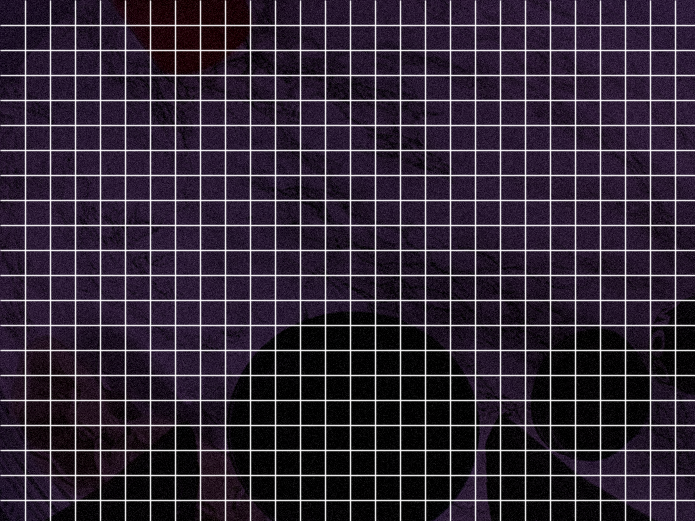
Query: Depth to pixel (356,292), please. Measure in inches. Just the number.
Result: 9.4
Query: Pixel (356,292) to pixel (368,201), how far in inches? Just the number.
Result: 2.4
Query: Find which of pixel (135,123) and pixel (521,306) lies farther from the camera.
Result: pixel (135,123)
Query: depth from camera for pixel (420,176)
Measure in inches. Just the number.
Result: 9.9
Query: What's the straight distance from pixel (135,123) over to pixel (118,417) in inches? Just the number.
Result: 9.5
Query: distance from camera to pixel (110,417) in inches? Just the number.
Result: 7.4
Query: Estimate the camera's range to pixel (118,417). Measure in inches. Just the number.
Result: 7.4
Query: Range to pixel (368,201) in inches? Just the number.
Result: 9.9
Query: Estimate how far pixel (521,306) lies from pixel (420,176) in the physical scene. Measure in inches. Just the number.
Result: 4.4
